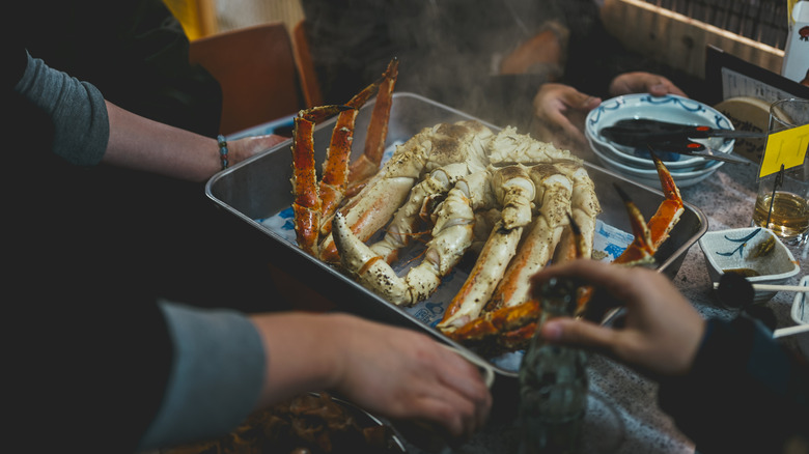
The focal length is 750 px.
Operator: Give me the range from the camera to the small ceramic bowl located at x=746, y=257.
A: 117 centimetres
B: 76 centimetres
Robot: B: 76 centimetres
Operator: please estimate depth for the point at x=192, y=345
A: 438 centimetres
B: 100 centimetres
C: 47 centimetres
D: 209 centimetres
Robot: C: 47 centimetres
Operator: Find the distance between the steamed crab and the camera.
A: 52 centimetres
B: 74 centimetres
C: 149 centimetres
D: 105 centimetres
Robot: B: 74 centimetres
